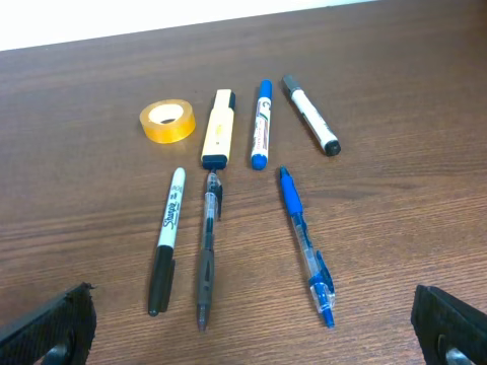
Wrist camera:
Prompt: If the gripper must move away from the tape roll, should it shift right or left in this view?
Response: right

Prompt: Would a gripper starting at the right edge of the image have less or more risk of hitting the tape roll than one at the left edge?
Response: less

